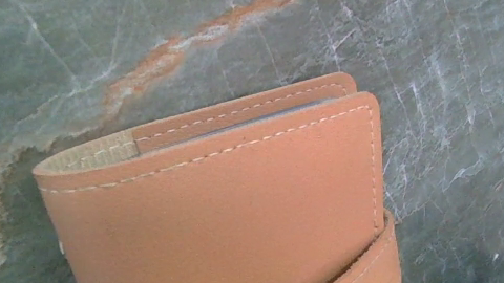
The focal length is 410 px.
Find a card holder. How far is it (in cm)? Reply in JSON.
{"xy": [222, 222], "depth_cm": 7.8}
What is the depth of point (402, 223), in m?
0.147
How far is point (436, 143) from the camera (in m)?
0.149
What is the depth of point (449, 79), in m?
0.146
